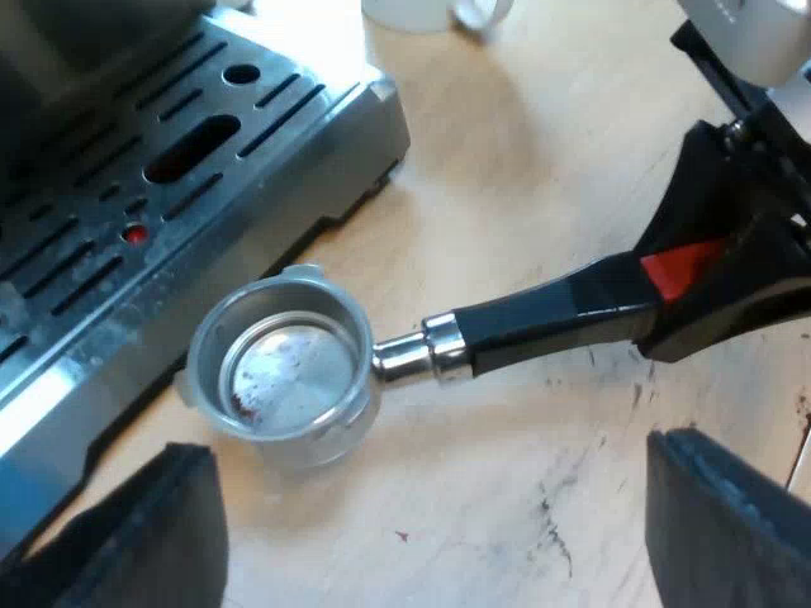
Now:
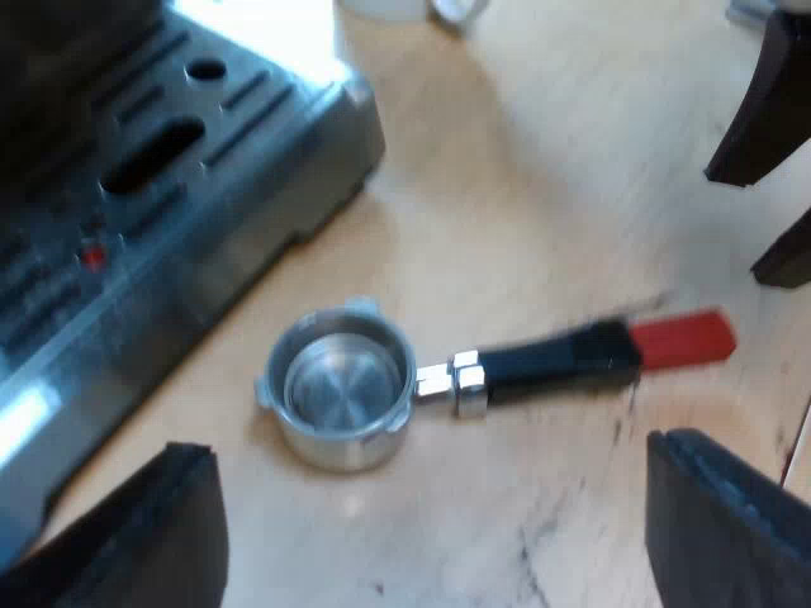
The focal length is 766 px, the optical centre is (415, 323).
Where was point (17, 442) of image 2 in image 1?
[67, 394]
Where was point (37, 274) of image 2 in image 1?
[85, 250]
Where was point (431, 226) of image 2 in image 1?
[454, 212]
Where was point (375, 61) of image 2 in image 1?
[402, 68]
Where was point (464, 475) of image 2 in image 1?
[486, 436]
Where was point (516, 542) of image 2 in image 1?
[536, 495]
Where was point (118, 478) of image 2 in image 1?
[161, 440]
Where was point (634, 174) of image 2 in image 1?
[652, 160]
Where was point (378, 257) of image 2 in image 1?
[403, 242]
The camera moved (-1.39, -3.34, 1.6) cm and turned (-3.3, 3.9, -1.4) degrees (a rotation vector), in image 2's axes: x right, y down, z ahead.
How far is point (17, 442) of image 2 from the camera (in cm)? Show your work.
Same point in image 1: (67, 394)
Lens distortion: small
Without the rotation = (67, 394) rotated by (3.3, -3.9, 1.4) degrees = (2, 342)
Shift in y = 342 - 442 = -100 px
Pixels from centre = 342 - 323 = 19 px
Depth = (focal length × move down - pixels from centre × move ahead) / shift = (766 × (-3.34) - 19 × 1.6) / (-100) = (-2558.44 - 30.4) / (-100) = -2588.84 / (-100) = 25.9 cm
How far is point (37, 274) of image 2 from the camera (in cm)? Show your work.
Same point in image 1: (85, 250)
Lens distortion: small
Without the rotation = (85, 250) rotated by (3.3, -3.9, 1.4) degrees = (21, 193)
Shift in y = 193 - 274 = -81 px
Pixels from centre = 193 - 323 = -130 px
Depth = (focal length × move down - pixels from centre × move ahead) / shift = (766 × (-3.34) - (-130) × 1.6) / (-81) = (-2558.44 - (-208)) / (-81) = -2350.44 / (-81) = 29.0 cm
